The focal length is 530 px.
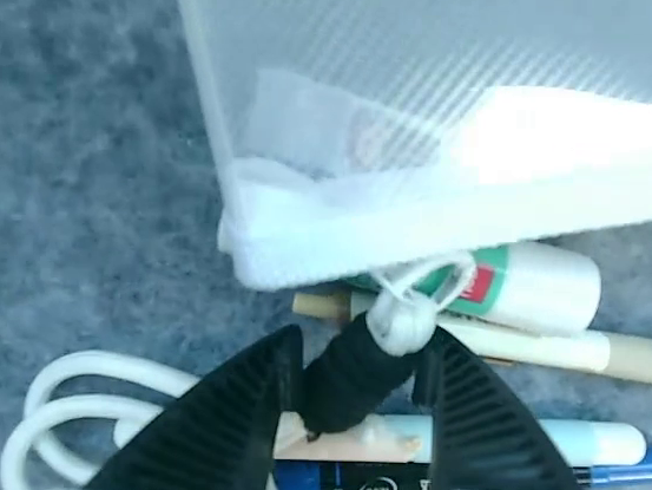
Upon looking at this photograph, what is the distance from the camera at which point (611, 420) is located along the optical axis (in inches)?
5.81

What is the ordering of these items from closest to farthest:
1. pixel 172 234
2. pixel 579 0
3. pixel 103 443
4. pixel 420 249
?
1. pixel 420 249
2. pixel 579 0
3. pixel 172 234
4. pixel 103 443

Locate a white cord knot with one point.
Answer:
(404, 317)

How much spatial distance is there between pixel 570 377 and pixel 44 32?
0.492ft

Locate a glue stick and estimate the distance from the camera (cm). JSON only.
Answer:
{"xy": [534, 288], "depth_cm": 11.2}

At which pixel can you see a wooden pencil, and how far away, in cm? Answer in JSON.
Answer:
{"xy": [634, 361], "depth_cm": 12.9}

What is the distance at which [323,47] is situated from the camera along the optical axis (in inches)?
4.33

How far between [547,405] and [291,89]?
0.356 feet

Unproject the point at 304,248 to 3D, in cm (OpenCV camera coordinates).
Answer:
(-0.3, 0.1, 8.5)

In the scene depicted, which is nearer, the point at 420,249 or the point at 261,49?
the point at 420,249

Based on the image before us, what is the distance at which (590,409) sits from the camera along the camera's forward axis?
146 mm

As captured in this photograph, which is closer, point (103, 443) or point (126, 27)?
point (126, 27)

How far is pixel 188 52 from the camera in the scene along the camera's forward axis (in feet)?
0.365

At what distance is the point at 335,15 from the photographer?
10.8 cm

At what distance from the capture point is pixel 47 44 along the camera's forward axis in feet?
0.367

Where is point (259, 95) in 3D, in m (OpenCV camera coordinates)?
(-0.014, -0.032, 0.114)

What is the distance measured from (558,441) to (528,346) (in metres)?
0.035

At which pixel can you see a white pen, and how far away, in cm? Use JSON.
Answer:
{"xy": [575, 441], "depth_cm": 14.1}

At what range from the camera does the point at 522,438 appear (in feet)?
0.291

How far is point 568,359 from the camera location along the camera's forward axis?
0.127 meters

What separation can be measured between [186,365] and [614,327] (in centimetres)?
11.2
